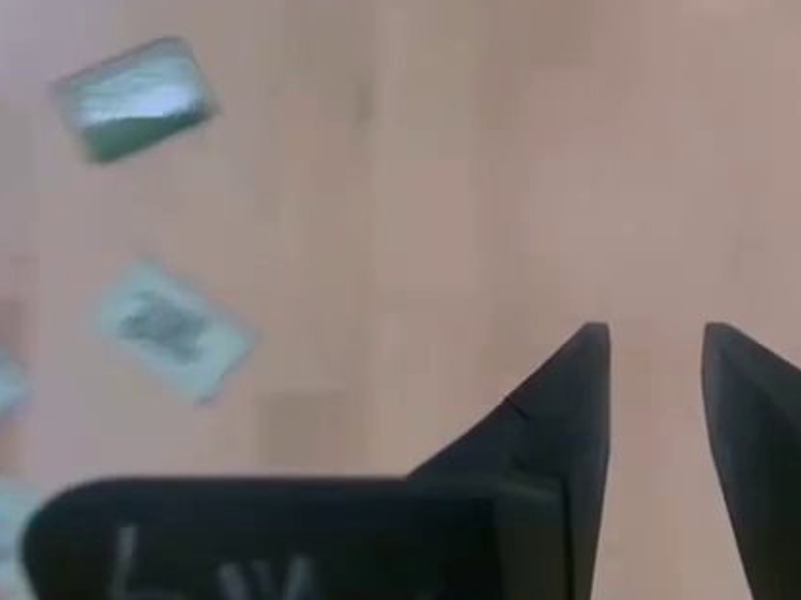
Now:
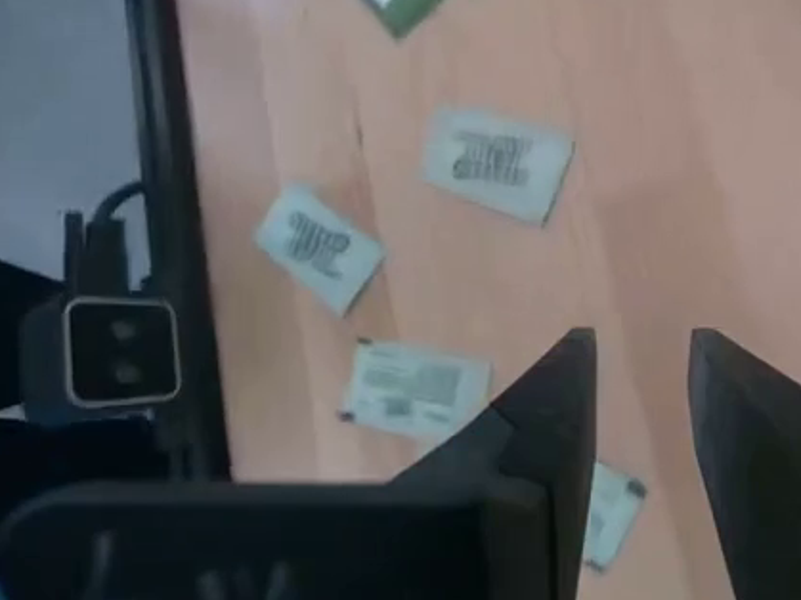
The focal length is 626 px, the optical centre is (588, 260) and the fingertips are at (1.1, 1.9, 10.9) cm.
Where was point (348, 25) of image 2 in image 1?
[42, 127]
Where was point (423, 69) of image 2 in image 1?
[119, 204]
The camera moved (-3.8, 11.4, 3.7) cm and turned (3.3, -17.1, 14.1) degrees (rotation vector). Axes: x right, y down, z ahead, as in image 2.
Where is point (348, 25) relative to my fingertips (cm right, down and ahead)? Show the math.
Match in image 1: (42, 127)
Lens distortion: small
Without the rotation = (42, 127) rotated by (-3.3, 17.1, -14.1) degrees = (302, 276)
Parallax in y = 276 - 25 = 251 px
Pixels from centre = 276 - 260 = 16 px
Depth = (focal length * move down - pixels from centre * move ahead) / parallax = (626 * 11.4 - 16 * 3.7) / 251 = (7136.4 - 59.2) / 251 = 7077.2 / 251 = 28.2 cm
Right of the camera = (x - centre x) * depth / focal length = (348 - 588) * 28.2 / 626 = -10.8 cm
Down from the camera = (y - centre y) * depth / focal length = (25 - 260) * 28.2 / 626 = -10.6 cm
Offset = (right, down, depth) - fingertips = (-10.8, -10.6, 28.2) - (1.1, 1.9, 10.9) = (-11.9, -12.5, 17.3) cm
Between the fingers? no
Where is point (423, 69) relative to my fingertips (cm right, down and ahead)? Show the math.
Match in image 1: (119, 204)
Lens distortion: small
Without the rotation = (119, 204) rotated by (-3.3, 17.1, -14.1) degrees = (366, 324)
Parallax in y = 324 - 69 = 255 px
Pixels from centre = 324 - 260 = 64 px
Depth = (focal length * move down - pixels from centre * move ahead) / parallax = (626 * 11.4 - 64 * 3.7) / 255 = (7136.4 - 236.8) / 255 = 6899.6 / 255 = 27.1 cm
Right of the camera = (x - centre x) * depth / focal length = (423 - 588) * 27.1 / 626 = -7.1 cm
Down from the camera = (y - centre y) * depth / focal length = (69 - 260) * 27.1 / 626 = -8.3 cm
Offset = (right, down, depth) - fingertips = (-7.1, -8.3, 27.1) - (1.1, 1.9, 10.9) = (-8.2, -10.2, 16.2) cm
Between the fingers? no
